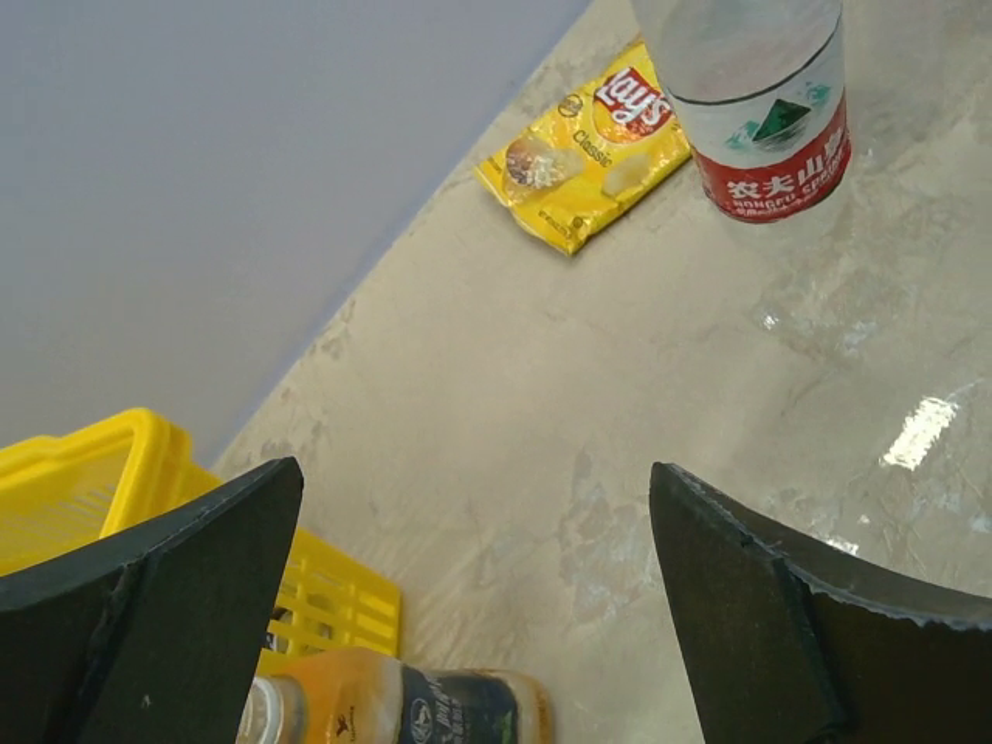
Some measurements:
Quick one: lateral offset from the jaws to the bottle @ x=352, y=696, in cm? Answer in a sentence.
The sideways correction needed to align the end effector with the bottle @ x=352, y=696 is 5.2 centimeters left.
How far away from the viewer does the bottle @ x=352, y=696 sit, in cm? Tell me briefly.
The bottle @ x=352, y=696 is at a depth of 23.3 centimeters.
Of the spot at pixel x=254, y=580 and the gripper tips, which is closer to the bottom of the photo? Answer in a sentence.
The spot at pixel x=254, y=580 is closer to the bottom edge than the gripper tips.
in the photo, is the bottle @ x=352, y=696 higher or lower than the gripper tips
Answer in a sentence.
The bottle @ x=352, y=696 is lower in the photo.
